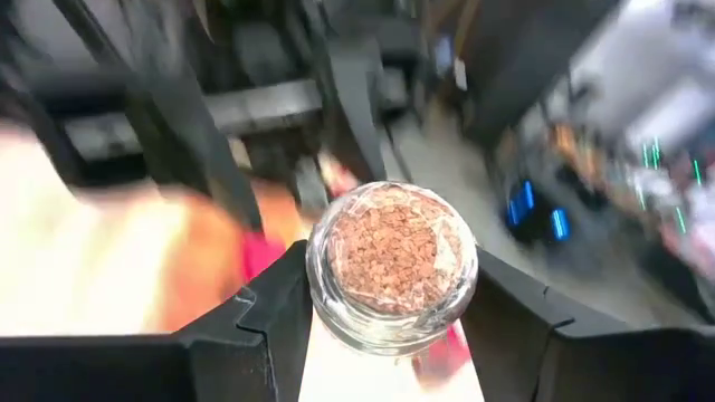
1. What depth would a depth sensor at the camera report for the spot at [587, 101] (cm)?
388cm
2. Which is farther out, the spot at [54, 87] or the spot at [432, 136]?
The spot at [432, 136]
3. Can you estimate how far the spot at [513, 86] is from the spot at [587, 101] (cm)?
77cm
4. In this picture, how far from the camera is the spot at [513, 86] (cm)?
412cm
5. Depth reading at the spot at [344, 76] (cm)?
17cm
